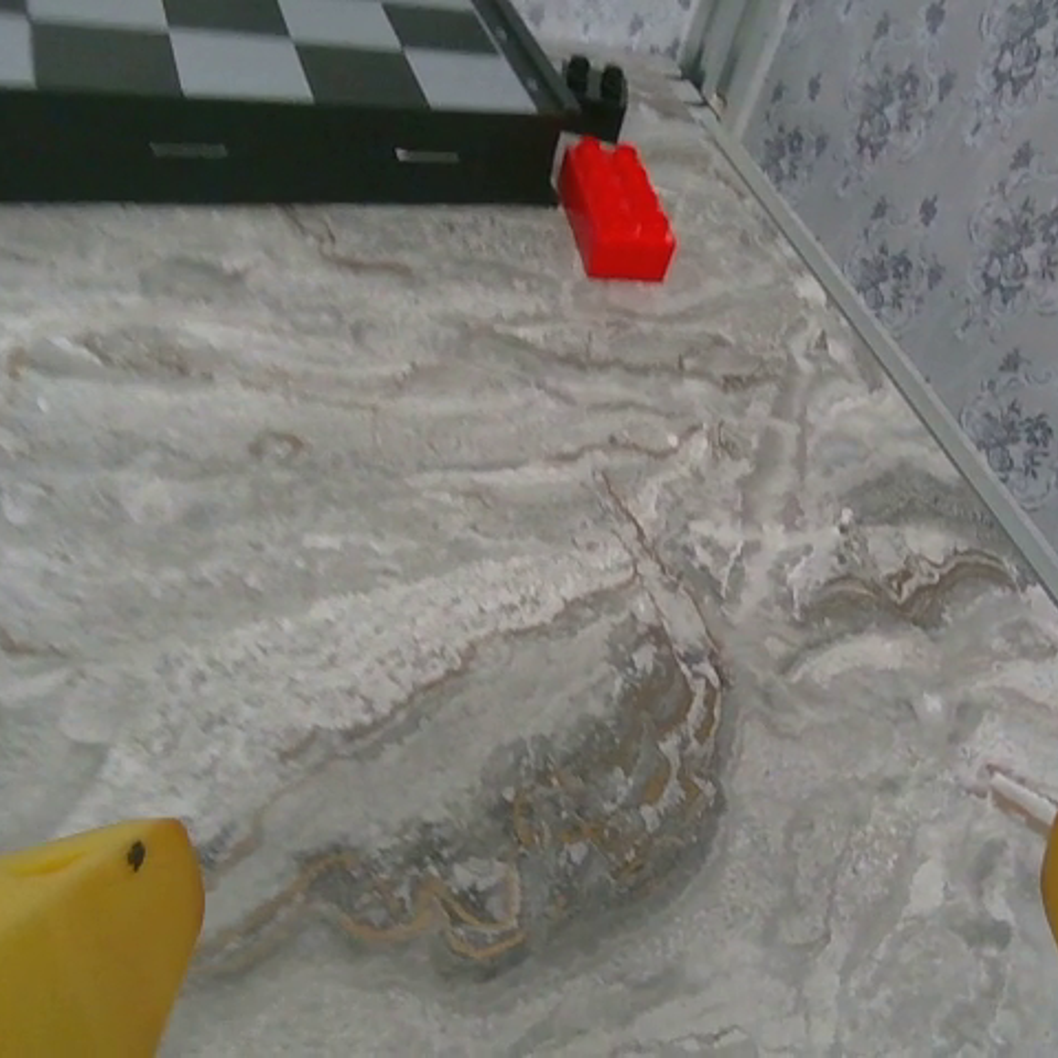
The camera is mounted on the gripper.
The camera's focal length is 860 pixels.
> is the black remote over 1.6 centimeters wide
Not in the image.
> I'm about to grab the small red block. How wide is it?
3.6 centimeters.
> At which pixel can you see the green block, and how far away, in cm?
Not in frame.
